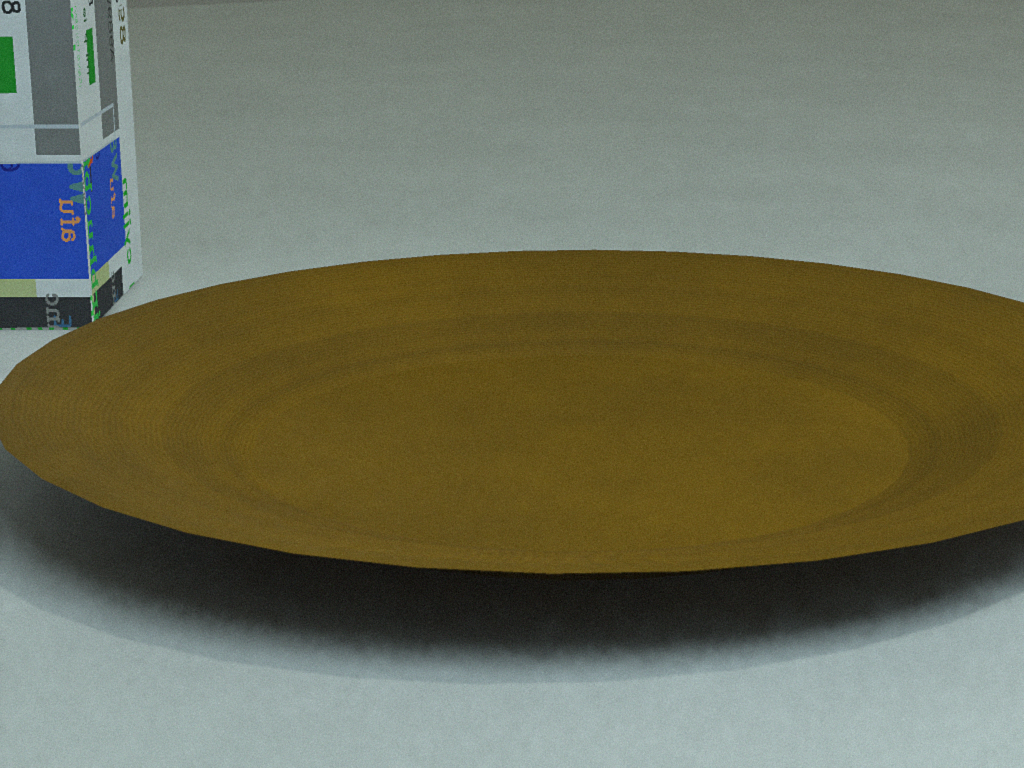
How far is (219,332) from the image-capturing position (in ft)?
1.478

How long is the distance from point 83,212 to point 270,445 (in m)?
0.127

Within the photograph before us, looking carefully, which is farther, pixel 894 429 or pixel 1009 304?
pixel 1009 304

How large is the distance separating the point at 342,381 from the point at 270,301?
37mm

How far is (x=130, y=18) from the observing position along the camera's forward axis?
1.288m

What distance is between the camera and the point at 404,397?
17.06 inches

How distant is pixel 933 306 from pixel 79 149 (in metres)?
0.207

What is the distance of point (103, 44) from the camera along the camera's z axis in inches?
20.50

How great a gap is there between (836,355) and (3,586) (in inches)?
7.61

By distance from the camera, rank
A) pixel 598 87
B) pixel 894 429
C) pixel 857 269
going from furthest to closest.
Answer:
pixel 598 87, pixel 857 269, pixel 894 429

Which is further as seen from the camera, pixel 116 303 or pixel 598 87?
pixel 598 87

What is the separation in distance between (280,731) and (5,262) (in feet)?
0.822

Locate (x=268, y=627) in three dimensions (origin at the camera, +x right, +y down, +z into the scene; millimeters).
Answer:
(-38, 38, 322)

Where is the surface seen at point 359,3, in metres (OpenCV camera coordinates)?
(-0.102, -0.255, 1.372)

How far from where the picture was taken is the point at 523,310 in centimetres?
48.1

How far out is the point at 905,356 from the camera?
43.8 cm

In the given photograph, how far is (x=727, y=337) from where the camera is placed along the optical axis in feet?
1.526

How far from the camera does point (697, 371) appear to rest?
1.479ft

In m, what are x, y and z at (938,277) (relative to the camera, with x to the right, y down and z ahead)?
(0.116, -0.029, 0.556)

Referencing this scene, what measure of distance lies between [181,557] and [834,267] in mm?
196

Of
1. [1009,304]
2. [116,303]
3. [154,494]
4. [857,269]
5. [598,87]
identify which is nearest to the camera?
[154,494]

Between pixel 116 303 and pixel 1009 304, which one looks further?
pixel 116 303

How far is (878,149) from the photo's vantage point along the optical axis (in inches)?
30.13
